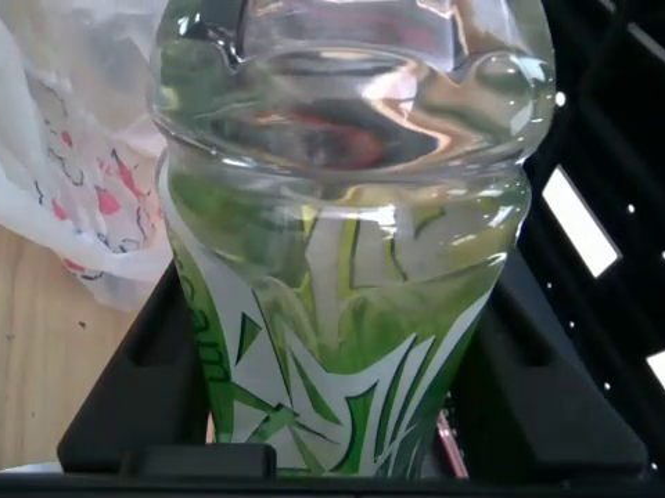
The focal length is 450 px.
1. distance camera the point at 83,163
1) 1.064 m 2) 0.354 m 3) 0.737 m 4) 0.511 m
2
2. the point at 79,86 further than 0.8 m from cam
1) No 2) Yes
1
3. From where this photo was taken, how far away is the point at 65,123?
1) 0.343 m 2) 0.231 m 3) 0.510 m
1
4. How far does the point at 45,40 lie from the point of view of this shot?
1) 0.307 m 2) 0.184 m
1
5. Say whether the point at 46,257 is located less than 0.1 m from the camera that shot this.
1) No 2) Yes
1
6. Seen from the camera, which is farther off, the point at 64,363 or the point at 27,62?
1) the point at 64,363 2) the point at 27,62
2
